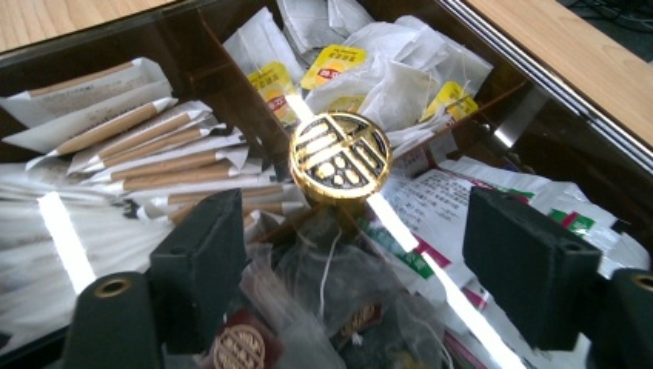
point 33,335 ↔ point 416,106 distance (meters): 0.178
farther from lens, point 375,131 or point 199,86: point 199,86
est. distance point 199,86 to point 311,60 (meters): 0.070
point 416,106 depth (from camera) (meters): 0.174
distance from camera to point 436,116 (meters): 0.154
